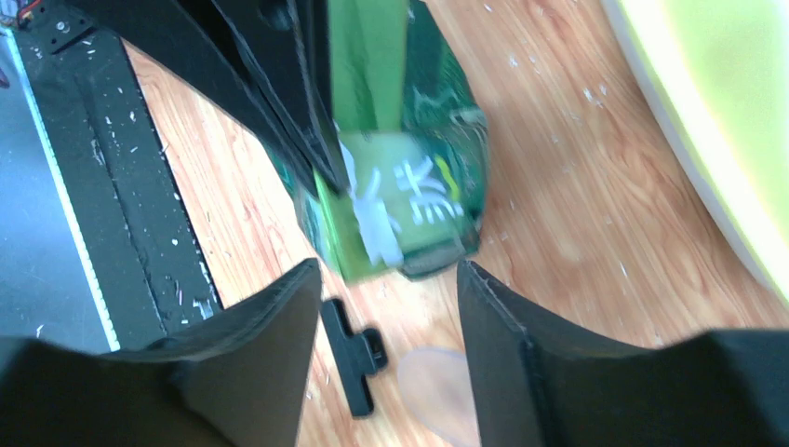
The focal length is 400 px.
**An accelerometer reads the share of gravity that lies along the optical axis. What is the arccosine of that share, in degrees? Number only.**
13

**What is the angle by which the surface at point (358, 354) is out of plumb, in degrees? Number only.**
71

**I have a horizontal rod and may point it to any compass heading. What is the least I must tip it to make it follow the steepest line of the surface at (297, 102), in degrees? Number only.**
62

